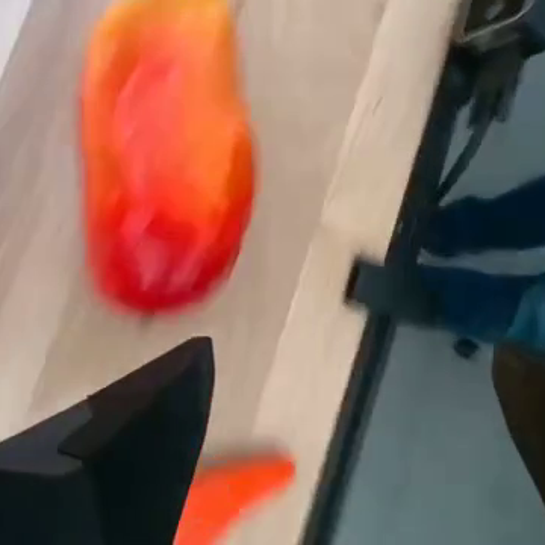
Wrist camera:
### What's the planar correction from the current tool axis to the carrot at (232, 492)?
left: 1.6 inches; down: 3.8 inches

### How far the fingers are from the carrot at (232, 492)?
about 4.8 inches

